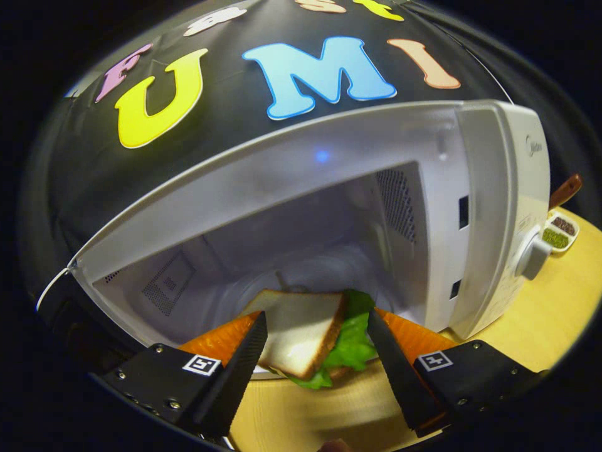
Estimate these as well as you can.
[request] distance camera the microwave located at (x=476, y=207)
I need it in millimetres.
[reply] 83 millimetres
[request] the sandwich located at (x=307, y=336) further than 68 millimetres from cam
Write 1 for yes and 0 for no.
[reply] 1
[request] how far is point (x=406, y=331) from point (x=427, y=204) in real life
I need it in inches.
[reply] 3.4 inches
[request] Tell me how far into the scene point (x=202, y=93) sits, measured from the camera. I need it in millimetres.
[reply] 339 millimetres
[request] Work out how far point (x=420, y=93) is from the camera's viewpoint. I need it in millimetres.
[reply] 358 millimetres
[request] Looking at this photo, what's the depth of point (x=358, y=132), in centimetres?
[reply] 7.2 centimetres
